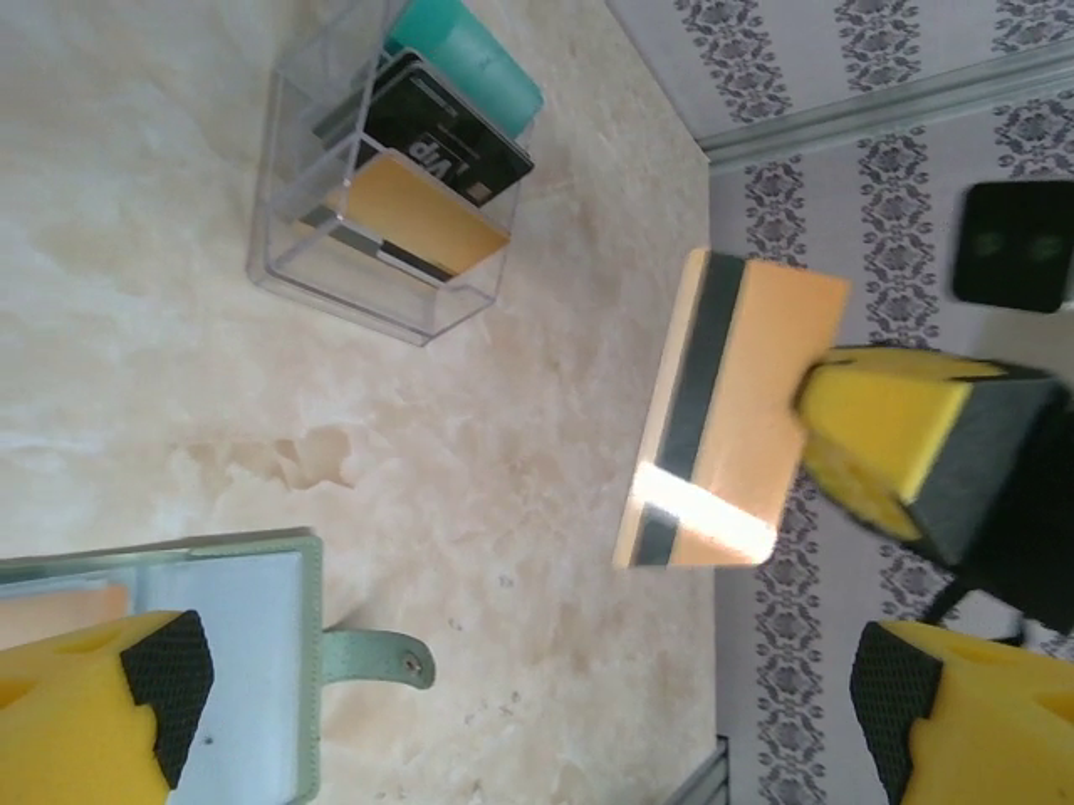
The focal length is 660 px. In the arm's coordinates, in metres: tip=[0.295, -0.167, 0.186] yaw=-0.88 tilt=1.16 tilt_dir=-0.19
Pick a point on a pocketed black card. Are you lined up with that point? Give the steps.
Pocketed black card: pixel (420, 118)
Going straight down, the gripper lands: left of the image
Error right in the image: about 0.104 m
Error up in the image: about 0.179 m
Image right, in the arm's axes = (cos(yaw), sin(yaw)) = (cos(-0.88), sin(-0.88)) = (0.637, -0.771)
Image up, in the arm's axes = (-sin(yaw), cos(yaw)) = (0.771, 0.637)
Move = error right * image right + error up * image up = 0.104 * (0.637, -0.771) + 0.179 * (0.771, 0.637) = (0.204, 0.034) m
New position = tip + move = (0.295, -0.167) + (0.204, 0.034) = (0.499, -0.133) m
Distance to move = sqrt(0.204^2 + 0.034^2) = 0.207 m
Lined up (within 0.02 m)? 0.207 >= 0.02, so no
